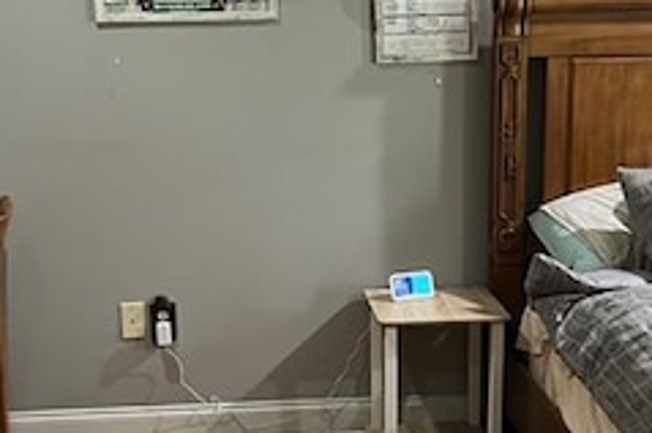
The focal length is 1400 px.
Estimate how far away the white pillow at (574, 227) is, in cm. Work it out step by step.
Edges: (530, 228), (630, 228)
Physical size ≈ 27.7 cm
Size in the image = 630 − 530 = 100 px
Depth = focal length × physical size / size in the image = 1400 × 27.7 / 100 = 387.8 cm
